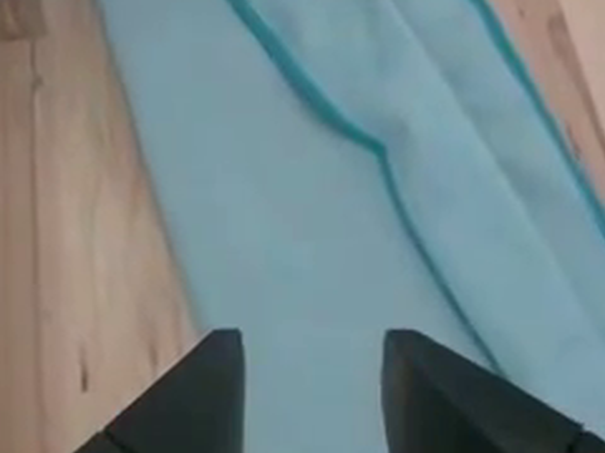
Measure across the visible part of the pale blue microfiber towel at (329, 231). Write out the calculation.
Actual size ≈ 15.7 cm
Edges: (191, 291), (556, 134)
Size in pixels = √((556 - 191)² + (291 - 134)²) = 397 px
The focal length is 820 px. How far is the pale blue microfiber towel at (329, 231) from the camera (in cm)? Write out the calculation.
Depth = focal length · actual size / size in pixels = 820 · 15.7 / 397 = 32.4 cm
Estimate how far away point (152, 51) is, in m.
0.356
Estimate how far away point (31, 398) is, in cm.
30.0
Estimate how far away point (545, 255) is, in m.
0.305
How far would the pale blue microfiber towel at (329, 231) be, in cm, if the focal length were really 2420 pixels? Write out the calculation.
Depth = focal length · actual size / size in pixels = 2420 · 15.7 / 397 = 95.7 cm
